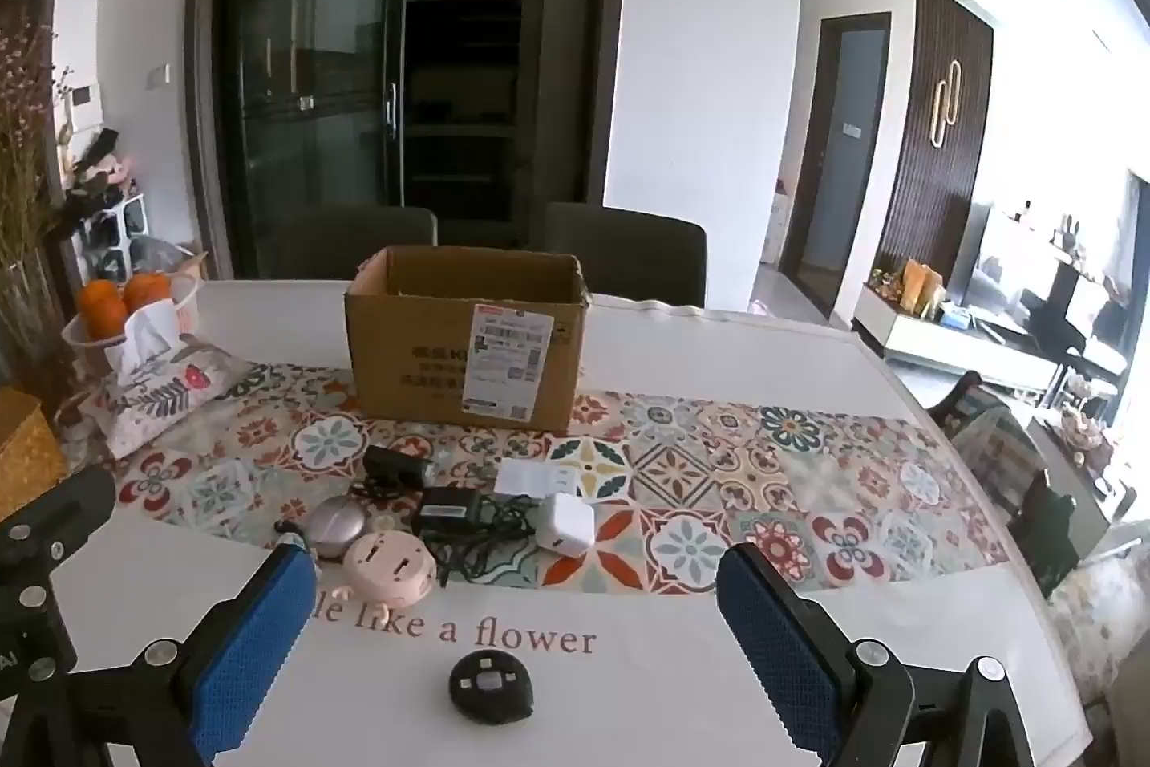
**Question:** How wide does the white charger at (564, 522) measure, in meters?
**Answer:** 0.050

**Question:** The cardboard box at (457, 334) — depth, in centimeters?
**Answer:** 47.2

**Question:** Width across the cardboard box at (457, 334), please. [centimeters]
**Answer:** 23.4

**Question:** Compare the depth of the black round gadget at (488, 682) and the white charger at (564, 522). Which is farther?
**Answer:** white charger

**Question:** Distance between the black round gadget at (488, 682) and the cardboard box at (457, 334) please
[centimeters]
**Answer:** 31.2

